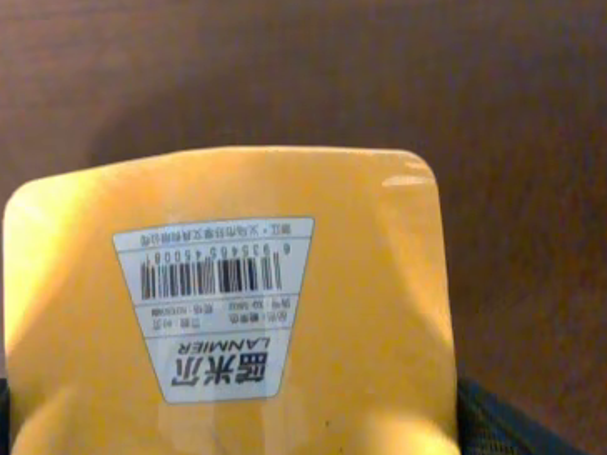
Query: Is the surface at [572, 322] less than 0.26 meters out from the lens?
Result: yes
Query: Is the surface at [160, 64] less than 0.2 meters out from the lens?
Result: yes
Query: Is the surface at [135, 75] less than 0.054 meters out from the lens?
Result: no
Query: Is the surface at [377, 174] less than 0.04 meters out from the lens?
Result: no
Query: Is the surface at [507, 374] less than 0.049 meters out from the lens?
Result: no
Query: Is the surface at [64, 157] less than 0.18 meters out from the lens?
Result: yes
